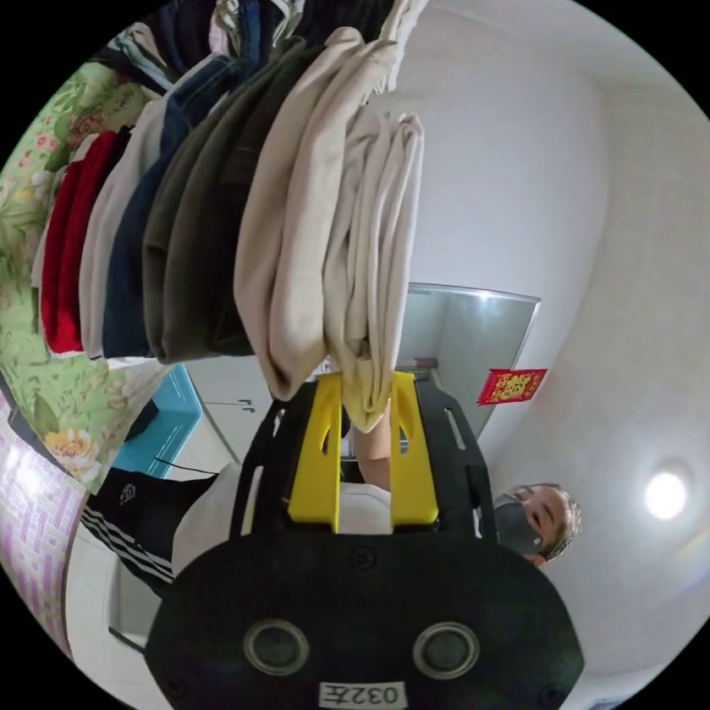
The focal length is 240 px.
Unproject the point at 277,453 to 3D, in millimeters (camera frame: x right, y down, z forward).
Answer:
(-27, 34, 77)

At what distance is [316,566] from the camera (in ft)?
0.14

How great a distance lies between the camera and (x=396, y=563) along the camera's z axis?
41 millimetres

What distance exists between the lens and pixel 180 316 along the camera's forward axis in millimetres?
111

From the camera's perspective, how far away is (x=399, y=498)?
0.06 m

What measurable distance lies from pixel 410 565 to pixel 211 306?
0.496 ft

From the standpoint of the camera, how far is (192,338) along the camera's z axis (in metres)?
0.12

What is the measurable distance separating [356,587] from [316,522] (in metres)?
0.02

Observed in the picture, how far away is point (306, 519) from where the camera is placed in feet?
0.19

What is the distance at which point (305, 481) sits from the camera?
68mm

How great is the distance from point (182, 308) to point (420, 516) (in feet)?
0.47

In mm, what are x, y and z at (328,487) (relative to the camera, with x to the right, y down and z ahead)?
(-9, 41, 67)

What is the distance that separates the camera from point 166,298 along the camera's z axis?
0.10m

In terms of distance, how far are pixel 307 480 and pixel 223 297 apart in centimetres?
11.7

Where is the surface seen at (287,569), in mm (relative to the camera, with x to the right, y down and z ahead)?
(-17, 49, 40)

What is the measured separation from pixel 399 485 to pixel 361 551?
2.6cm

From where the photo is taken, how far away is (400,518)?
57 millimetres

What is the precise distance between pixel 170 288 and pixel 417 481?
14.4 cm
